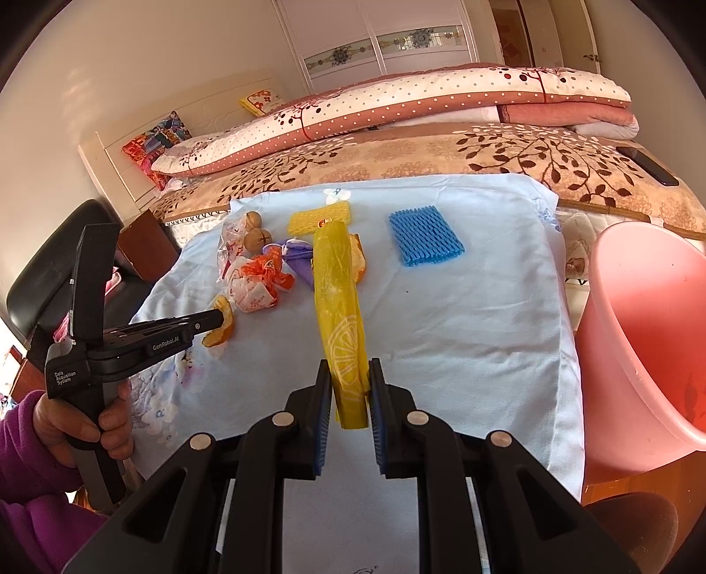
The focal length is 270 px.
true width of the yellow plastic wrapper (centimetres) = 1.9
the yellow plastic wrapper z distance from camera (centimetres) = 11.3
